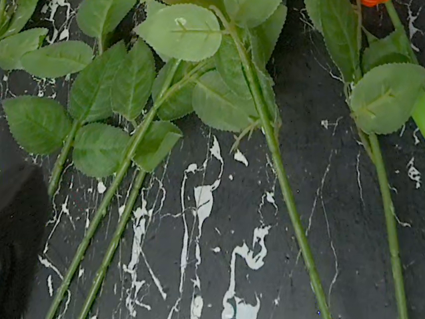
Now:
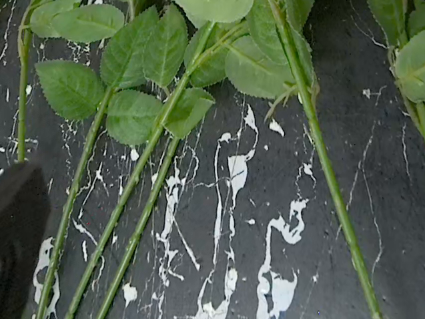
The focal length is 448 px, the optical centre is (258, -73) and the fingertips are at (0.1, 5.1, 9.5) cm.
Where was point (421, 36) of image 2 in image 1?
[374, 72]
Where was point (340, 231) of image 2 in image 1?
[300, 255]
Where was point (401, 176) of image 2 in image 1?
[356, 201]
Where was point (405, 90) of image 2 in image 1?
[359, 122]
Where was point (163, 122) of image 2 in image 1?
[131, 155]
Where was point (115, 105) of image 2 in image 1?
[82, 138]
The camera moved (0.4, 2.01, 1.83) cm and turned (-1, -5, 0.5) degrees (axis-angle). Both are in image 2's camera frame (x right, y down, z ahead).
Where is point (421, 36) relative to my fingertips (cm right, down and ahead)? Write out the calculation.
Match in image 1: (374, 72)
Lens distortion: small, but non-square pixels can throw off triangulation
Depth ≈ 24.2 cm
Right of the camera ≈ 8.8 cm
Down from the camera ≈ 5.5 cm
From the fingertips = (right, down, depth) - fingertips = (8.8, 5.5, 24.2) - (0.1, 5.1, 9.5) = (8.7, 0.4, 14.7) cm
Would closing now pinch that exact spot? no
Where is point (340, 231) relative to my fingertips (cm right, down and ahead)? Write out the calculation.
Match in image 1: (300, 255)
Lens distortion: small, but non-square pixels can throw off triangulation
Depth ≈ 24.6 cm
Right of the camera ≈ 4.5 cm
Down from the camera ≈ 15.6 cm
From the fingertips = (right, down, depth) - fingertips = (4.5, 15.6, 24.6) - (0.1, 5.1, 9.5) = (4.4, 10.5, 15.1) cm
Would closing now pinch that exact spot? no
